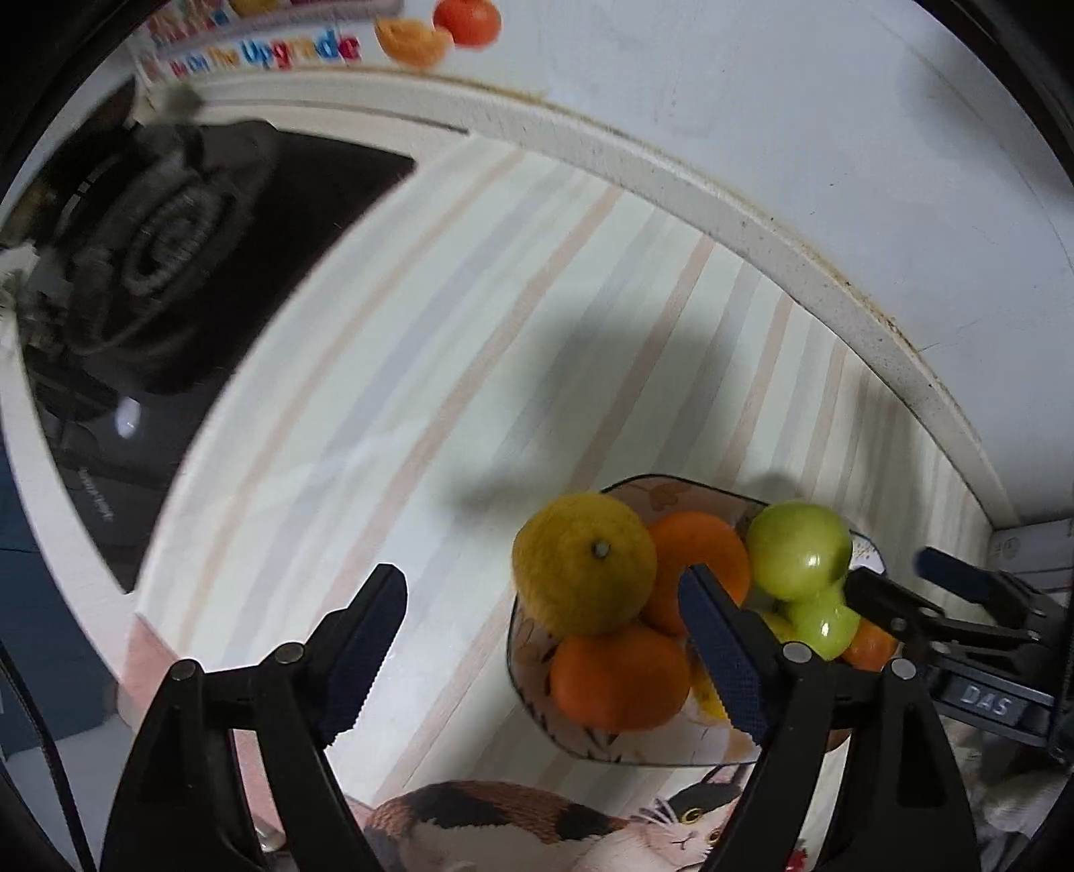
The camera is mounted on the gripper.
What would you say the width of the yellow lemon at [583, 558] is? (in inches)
2.1
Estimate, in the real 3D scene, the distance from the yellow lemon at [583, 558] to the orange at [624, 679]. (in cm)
5.9
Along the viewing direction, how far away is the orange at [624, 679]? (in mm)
146
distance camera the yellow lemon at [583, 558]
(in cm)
13.7
